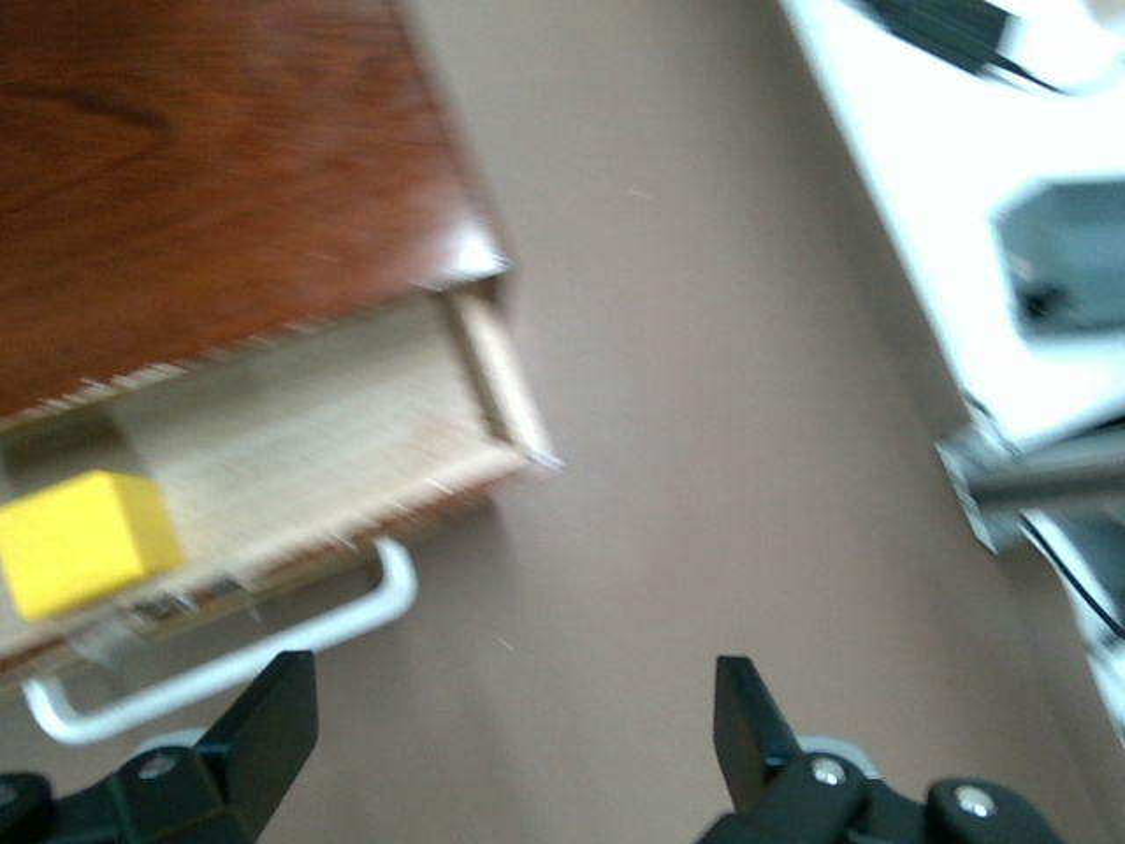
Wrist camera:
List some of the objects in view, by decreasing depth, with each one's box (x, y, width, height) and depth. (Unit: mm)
- white table: [780, 0, 345, 450], 558 mm
- yellow block: [0, 471, 183, 150], 291 mm
- brown wooden drawer cabinet: [0, 0, 550, 688], 283 mm

